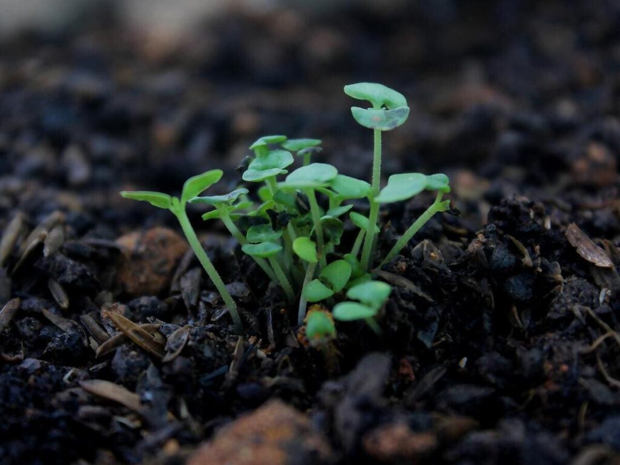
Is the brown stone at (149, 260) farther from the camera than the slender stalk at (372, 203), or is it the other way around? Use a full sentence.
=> Comparing how far the brown stone at (149, 260) and the slender stalk at (372, 203) are from the camera, the farther is the brown stone.
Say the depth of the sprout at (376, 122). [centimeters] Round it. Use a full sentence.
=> The estimated depth of the sprout at (376, 122) from the camera is 11 cm.
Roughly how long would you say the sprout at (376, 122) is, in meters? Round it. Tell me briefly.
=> End to end, the sprout at (376, 122) spans about 0.02 m.
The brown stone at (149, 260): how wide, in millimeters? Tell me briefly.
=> Edge to edge, the brown stone at (149, 260) spans 10 mm.
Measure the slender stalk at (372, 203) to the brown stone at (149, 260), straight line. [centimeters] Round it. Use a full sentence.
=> The actual distance between the slender stalk at (372, 203) and the brown stone at (149, 260) is close to 4 cm.
